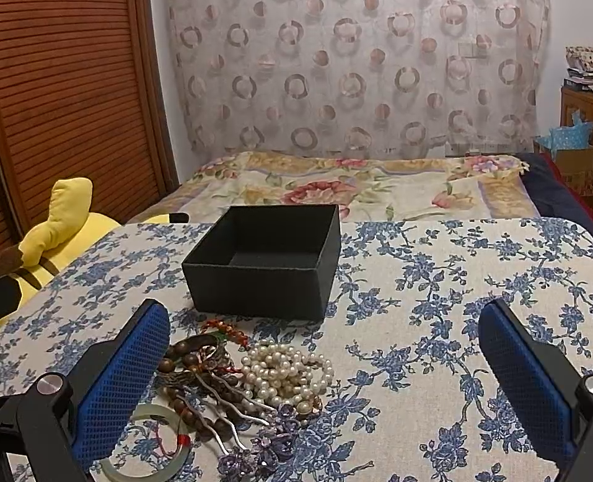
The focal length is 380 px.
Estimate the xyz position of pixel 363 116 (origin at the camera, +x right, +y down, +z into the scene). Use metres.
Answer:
(0.386, -0.722, 2.112)

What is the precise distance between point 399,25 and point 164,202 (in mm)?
1567

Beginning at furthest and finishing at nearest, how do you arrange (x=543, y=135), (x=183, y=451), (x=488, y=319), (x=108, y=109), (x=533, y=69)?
(x=543, y=135), (x=533, y=69), (x=108, y=109), (x=183, y=451), (x=488, y=319)

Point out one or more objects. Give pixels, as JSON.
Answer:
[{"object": "white pearl strand", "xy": [286, 375]}, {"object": "pale jade bangle", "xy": [144, 474]}]

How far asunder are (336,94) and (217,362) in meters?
2.042

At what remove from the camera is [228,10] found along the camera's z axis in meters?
1.954

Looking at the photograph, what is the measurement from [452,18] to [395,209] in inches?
53.83

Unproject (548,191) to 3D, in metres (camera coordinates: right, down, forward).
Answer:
(0.837, -0.147, 1.069)

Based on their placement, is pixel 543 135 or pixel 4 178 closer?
pixel 4 178

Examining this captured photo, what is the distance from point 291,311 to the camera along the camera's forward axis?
0.336m

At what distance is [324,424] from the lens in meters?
0.240

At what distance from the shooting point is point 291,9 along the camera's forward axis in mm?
1890

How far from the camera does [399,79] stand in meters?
1.963

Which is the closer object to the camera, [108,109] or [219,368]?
[219,368]

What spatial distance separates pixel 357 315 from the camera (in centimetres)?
33.5

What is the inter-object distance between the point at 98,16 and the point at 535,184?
1614 millimetres

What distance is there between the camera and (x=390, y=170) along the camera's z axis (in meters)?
1.422

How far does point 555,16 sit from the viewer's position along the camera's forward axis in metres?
1.527
